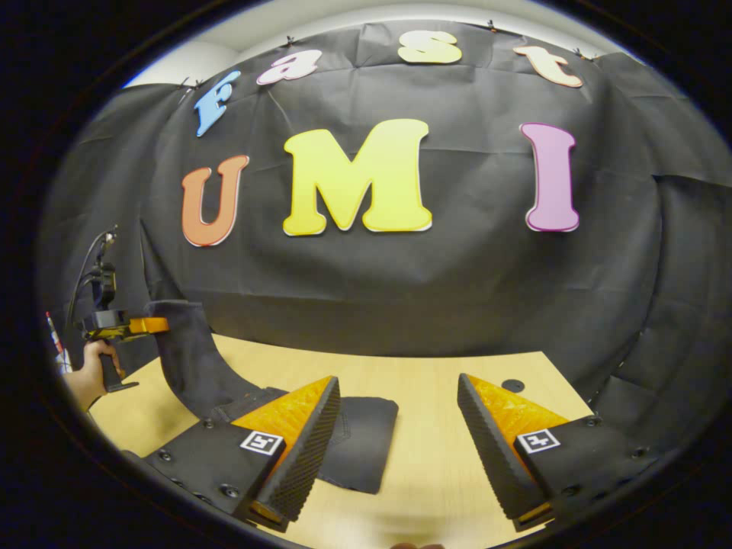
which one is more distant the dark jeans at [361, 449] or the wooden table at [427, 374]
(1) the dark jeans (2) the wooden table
2

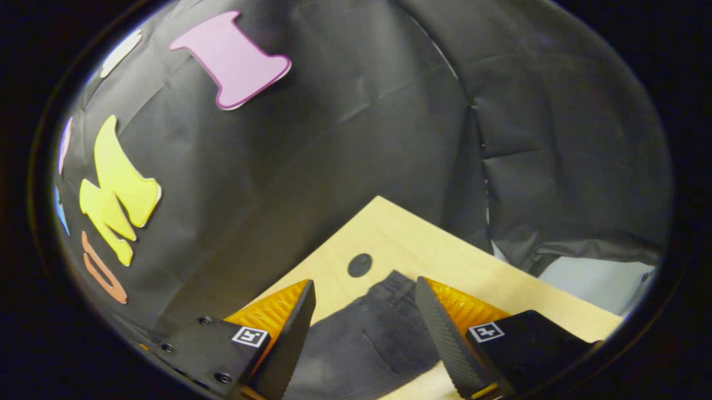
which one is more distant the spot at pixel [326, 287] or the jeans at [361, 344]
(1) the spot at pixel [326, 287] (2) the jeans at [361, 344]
1

